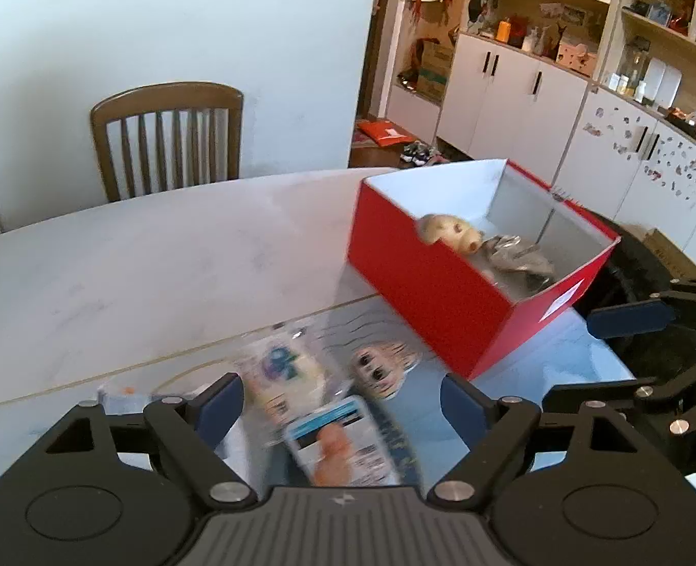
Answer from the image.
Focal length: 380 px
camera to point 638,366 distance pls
494 mm.
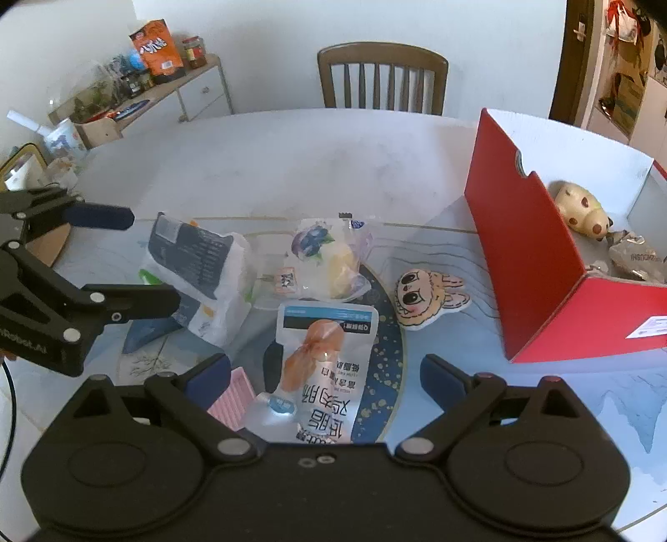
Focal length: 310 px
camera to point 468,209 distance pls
308 mm.
